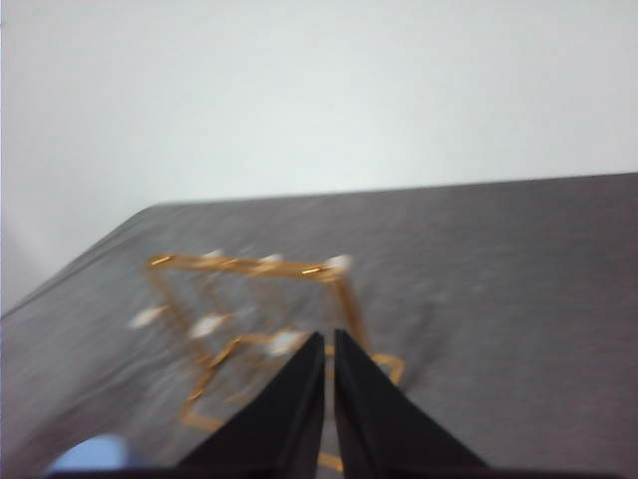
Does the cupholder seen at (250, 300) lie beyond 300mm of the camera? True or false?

True

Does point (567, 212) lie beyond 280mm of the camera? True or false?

True

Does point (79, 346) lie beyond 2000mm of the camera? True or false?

False

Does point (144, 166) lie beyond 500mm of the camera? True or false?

True

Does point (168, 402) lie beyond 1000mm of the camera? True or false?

False

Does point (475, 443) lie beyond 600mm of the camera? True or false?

False

